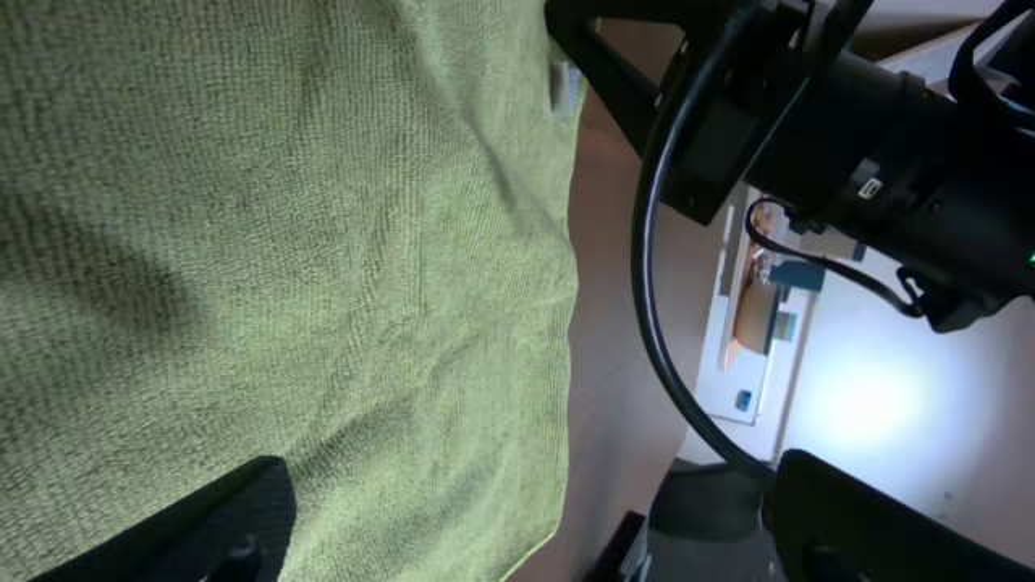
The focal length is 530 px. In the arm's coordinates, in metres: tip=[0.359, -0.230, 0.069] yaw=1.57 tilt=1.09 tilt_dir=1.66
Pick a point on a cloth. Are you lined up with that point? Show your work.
Cloth: at (288, 259)
Where the gripper would land if lowered vertically: (237, 370)
Offset right in the picture ≈ 0.020 m
Offset up in the picture ≈ 0.024 m
Picture right, in the arm's axes = (cos(yaw), sin(yaw)) = (cos(1.57), sin(1.57)) = (0.001, 1.000)
Picture up, in the arm's axes = (-sin(yaw), cos(yaw)) = (-1.000, 0.001)
Move = offset right × picture right + offset up × picture up = 0.020 × (0.001, 1.000) + 0.024 × (-1.000, 0.001) = (-0.024, 0.020) m
New position = tip + move = (0.359, -0.230) + (-0.024, 0.020) = (0.335, -0.210) m
Distance to move = √((-0.024)² + 0.020²) = 0.031 m
Lined up (within 0.02 m)? 0.031 ≥ 0.02, so no
